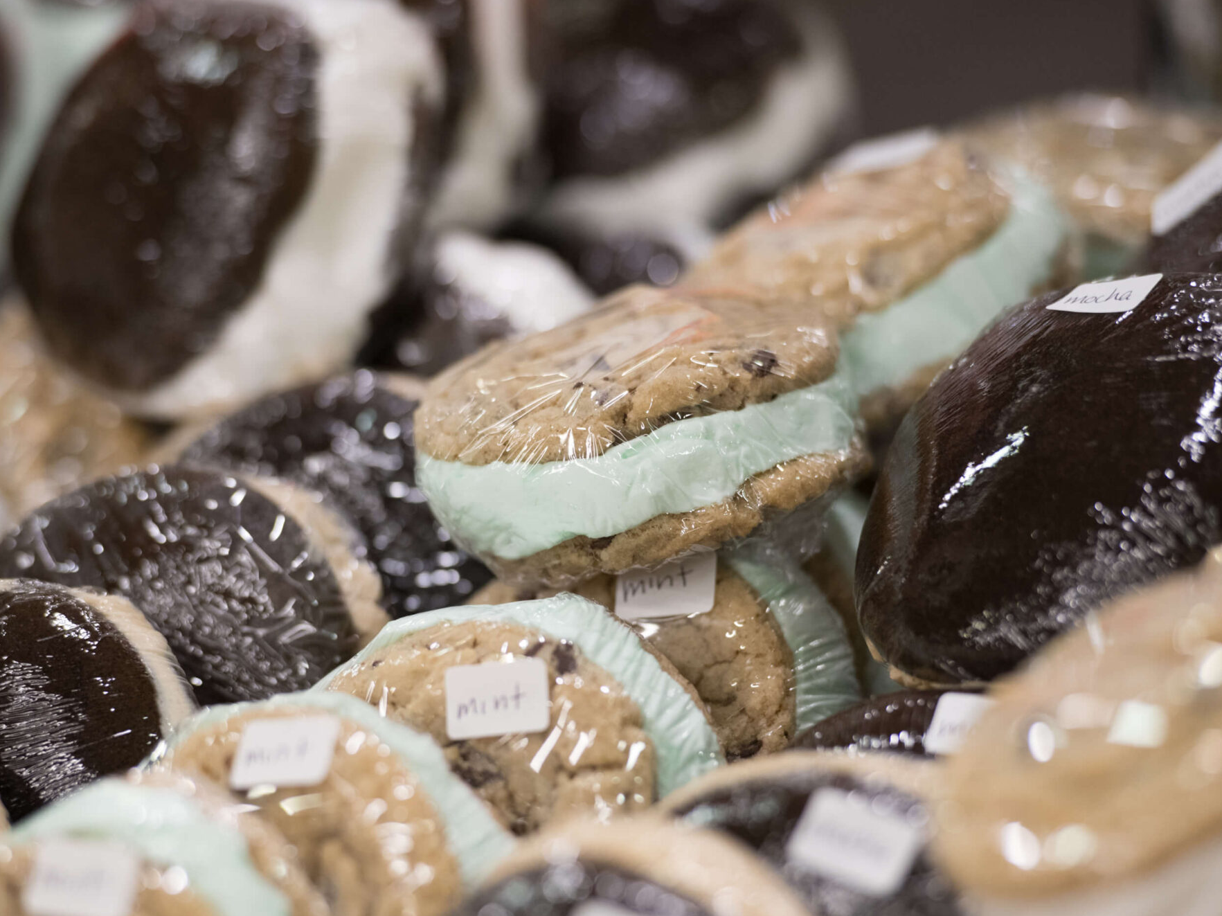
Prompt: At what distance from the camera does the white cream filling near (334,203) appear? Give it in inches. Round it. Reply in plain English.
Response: The white cream filling near (334,203) sits about 20 in away.

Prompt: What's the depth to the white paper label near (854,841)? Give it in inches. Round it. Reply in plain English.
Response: Looks like 12 in.

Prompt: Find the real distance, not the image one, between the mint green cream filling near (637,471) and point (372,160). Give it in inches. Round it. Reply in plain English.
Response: Best guess: 6 in.

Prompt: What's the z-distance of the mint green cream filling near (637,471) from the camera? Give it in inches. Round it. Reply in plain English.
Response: About 15 in from the camera.

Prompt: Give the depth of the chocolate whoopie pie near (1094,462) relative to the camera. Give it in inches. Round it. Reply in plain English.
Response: About 14 in from the camera.

